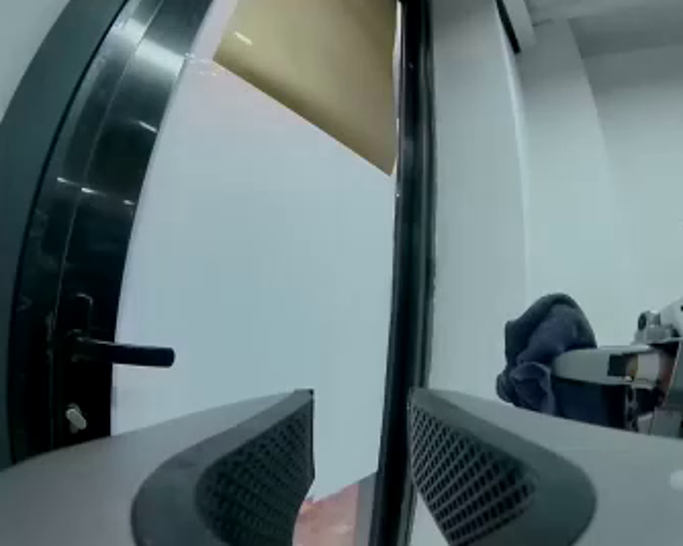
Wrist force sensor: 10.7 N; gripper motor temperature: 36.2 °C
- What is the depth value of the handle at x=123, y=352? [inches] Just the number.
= 12.1
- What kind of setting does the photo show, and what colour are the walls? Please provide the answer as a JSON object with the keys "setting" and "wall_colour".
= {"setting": "indoors", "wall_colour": "white"}
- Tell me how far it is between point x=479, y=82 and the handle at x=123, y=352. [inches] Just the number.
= 48.1
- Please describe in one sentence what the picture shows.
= The picture shows a dark-framed door with a lever handle beside a pale wall, viewed between two gripper fingers, with a dark cloth-like item resting on equipment at the right.
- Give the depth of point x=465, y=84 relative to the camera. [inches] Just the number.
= 37.1
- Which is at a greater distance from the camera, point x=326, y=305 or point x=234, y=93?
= point x=326, y=305
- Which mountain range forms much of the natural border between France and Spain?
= The Pyrenees.
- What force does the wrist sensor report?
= The wrist sensor reports a force of 10.7 N.
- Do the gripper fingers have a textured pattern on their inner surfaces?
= Yes, they do.
